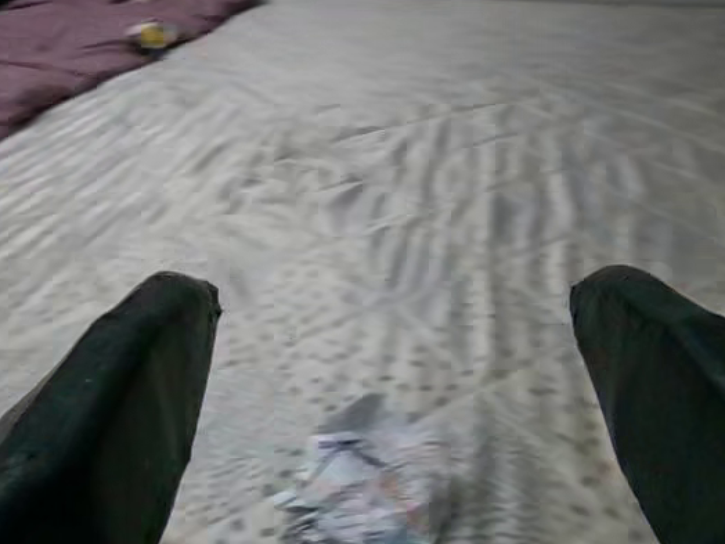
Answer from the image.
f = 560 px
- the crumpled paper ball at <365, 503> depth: 26.6 cm
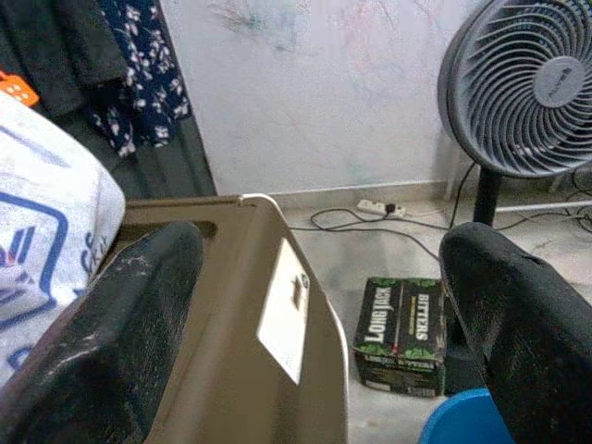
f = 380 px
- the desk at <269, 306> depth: 24.2 cm
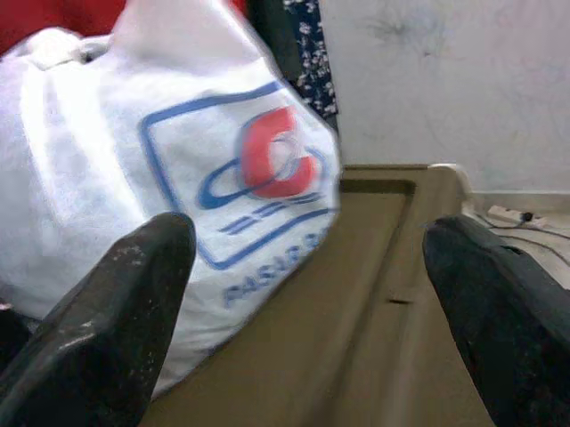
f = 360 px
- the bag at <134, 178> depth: 20.0 cm
